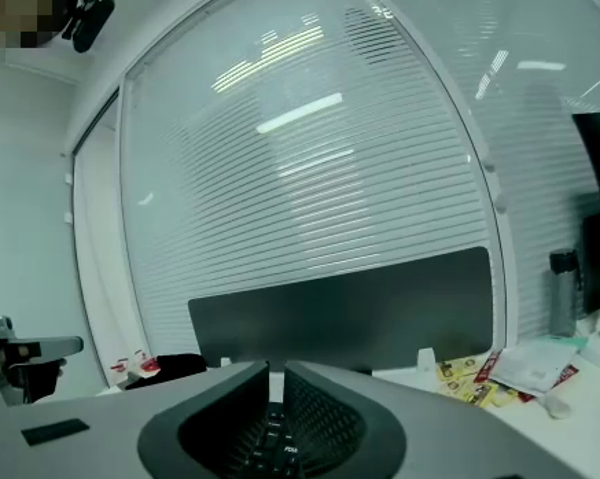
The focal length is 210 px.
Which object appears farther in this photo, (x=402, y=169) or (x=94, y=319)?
(x=94, y=319)

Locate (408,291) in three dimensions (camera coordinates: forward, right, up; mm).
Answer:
(384, 216, -100)

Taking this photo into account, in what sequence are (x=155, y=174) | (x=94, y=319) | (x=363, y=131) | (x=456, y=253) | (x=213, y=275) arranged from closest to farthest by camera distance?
(x=456, y=253), (x=363, y=131), (x=213, y=275), (x=155, y=174), (x=94, y=319)

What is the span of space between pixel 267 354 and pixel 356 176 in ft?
1.617

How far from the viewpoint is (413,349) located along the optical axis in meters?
0.379

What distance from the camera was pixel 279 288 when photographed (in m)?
0.467

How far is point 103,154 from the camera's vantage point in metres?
0.943

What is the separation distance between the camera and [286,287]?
1.515 feet

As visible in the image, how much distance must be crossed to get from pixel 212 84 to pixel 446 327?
3.188 feet

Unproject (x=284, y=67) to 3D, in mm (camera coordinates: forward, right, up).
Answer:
(524, -35, 510)

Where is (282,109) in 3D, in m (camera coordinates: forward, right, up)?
(0.527, -0.044, 0.361)

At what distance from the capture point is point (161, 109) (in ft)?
2.255

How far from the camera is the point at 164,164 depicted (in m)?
0.664

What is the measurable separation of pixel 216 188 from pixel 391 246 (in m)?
0.505

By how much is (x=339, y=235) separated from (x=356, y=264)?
7.7cm

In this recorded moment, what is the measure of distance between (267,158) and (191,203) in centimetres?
29.2

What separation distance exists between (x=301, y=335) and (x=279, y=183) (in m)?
0.381

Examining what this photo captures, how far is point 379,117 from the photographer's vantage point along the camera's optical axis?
0.450 meters

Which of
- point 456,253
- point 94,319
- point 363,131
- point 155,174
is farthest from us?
point 94,319

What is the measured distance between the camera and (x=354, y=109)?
46.8 centimetres

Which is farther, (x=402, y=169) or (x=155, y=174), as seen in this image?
(x=155, y=174)

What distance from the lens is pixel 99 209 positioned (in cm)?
95.9

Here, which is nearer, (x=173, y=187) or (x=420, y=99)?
(x=420, y=99)
